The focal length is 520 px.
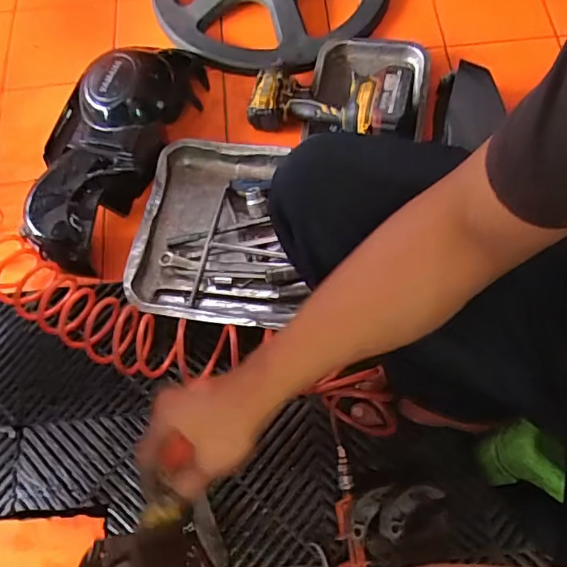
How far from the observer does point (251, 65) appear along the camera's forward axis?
92.4 cm

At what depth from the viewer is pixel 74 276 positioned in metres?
0.780

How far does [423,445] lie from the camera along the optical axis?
2.246ft

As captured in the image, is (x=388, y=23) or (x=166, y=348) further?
(x=388, y=23)

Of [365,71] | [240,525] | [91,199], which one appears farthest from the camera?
[365,71]

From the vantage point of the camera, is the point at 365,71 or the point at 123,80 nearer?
the point at 123,80

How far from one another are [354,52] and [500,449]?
0.686 meters

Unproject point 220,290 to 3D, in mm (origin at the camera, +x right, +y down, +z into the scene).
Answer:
(-93, 11, 767)

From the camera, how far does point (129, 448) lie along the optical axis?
687mm

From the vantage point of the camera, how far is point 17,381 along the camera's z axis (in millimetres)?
742

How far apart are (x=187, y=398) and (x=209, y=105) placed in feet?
2.069

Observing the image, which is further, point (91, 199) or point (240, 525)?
point (91, 199)

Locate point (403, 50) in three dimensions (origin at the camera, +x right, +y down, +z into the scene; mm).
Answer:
(210, -408, 907)

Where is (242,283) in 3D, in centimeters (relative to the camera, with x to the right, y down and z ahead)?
(-6.1, 0.0, 77.1)

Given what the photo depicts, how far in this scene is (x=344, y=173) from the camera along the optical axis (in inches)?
18.06

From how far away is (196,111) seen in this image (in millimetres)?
870

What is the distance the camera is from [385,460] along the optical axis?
2.244ft

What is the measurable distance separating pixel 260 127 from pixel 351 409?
0.475 metres

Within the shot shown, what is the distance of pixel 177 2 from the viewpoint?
1002mm

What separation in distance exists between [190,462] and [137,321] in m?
0.363

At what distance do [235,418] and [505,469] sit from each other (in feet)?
1.191

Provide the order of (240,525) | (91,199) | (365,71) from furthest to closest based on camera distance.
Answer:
(365,71)
(91,199)
(240,525)

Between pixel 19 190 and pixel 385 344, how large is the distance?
728 mm
